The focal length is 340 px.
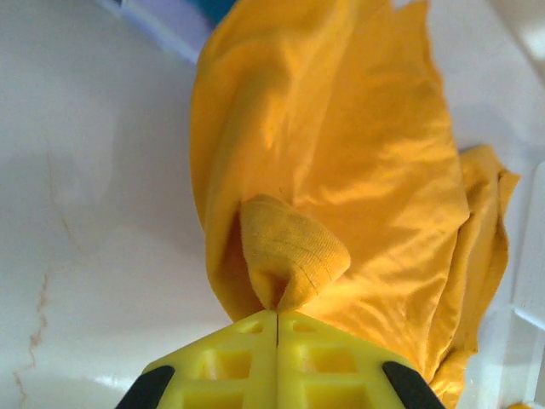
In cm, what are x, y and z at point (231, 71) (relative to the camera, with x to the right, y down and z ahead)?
(-1.9, -6.2, 15.5)

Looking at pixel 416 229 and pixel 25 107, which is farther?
pixel 416 229

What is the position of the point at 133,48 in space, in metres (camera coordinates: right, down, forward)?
(-0.092, -0.103, 0.220)

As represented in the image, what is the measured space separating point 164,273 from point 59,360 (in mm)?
82

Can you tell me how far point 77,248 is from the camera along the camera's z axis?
0.692 feet

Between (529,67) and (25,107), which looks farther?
(529,67)

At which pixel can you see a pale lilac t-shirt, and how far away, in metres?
[157, 20], 0.193 metres

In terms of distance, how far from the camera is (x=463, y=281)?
0.435 m

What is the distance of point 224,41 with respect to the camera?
0.507 ft

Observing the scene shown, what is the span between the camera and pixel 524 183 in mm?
583

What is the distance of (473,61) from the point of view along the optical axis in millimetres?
459

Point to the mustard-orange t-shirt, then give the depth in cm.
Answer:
(341, 153), 30.6 cm

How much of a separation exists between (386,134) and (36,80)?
0.922ft

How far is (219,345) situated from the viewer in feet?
0.234

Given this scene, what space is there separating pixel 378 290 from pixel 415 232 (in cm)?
7.8

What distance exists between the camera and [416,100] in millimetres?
345

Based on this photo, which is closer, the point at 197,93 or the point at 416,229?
the point at 197,93

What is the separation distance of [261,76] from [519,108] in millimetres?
577

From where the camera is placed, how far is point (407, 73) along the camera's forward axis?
13.72 inches
